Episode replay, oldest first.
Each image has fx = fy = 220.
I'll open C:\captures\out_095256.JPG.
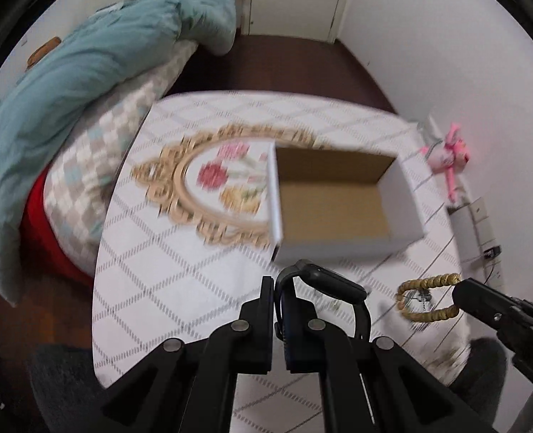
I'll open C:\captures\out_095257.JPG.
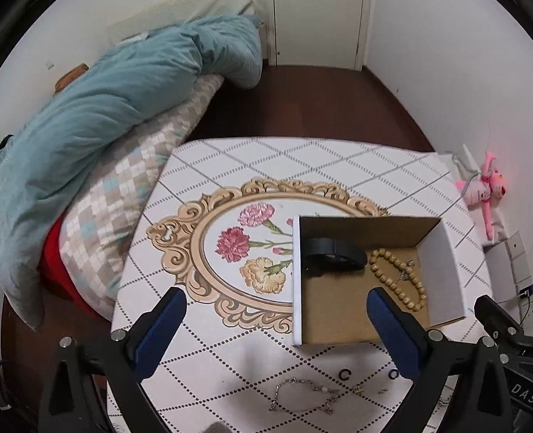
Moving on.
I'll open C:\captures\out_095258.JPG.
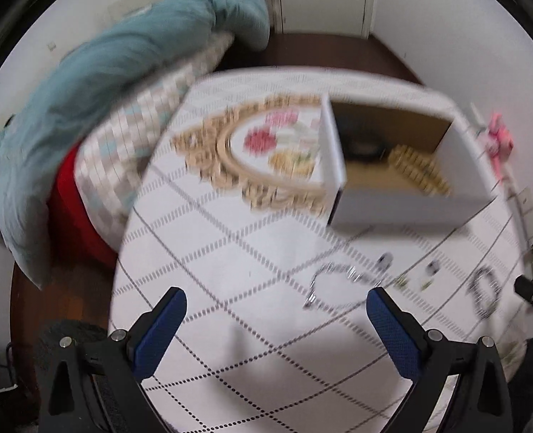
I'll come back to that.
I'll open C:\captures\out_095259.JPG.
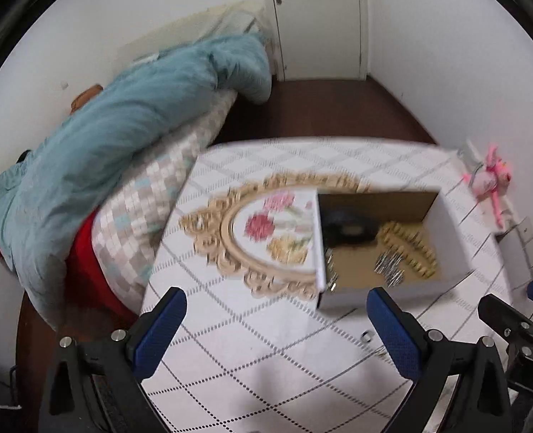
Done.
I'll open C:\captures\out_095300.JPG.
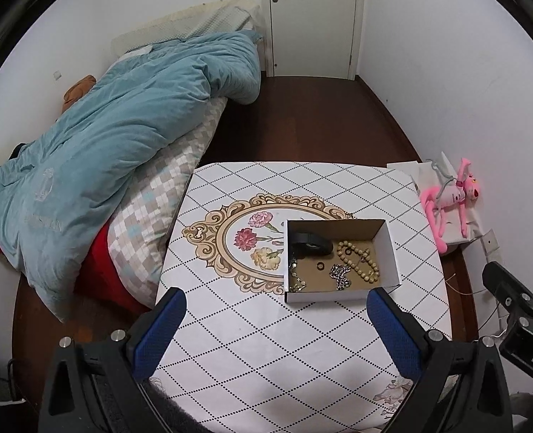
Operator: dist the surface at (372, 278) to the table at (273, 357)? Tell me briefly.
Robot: Roughly 21.1 cm in a straight line.
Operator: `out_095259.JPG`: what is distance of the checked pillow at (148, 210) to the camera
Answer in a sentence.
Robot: The camera is 35.5 cm from the checked pillow at (148, 210).
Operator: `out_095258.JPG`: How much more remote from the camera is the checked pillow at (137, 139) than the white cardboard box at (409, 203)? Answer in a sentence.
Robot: That's about 14.4 cm.
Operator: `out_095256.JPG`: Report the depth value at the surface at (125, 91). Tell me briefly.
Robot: 35.1 cm or so.
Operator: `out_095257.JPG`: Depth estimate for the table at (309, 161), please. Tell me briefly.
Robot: 34.4 cm or so.
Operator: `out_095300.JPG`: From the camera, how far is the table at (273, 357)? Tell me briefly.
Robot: 28.8 cm or so.
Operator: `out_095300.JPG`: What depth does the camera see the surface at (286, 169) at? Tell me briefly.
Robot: Roughly 50.6 cm.
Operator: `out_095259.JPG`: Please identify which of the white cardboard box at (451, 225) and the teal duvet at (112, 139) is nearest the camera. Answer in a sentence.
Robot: The nearer one is the white cardboard box.
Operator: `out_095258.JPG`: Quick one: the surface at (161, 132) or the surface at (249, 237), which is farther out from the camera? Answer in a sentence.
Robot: That's the surface at (161, 132).
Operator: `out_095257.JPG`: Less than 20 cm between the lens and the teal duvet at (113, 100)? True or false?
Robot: False
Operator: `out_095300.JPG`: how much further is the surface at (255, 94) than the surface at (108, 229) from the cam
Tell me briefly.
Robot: Something like 68.3 cm.
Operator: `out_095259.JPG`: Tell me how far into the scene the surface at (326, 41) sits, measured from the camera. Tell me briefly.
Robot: Maybe 151.3 cm.
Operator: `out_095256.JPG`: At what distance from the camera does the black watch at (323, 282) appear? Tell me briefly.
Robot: Estimated at 10.5 cm.
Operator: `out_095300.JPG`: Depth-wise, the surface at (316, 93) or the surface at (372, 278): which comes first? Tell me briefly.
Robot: The surface at (372, 278), by the look of it.
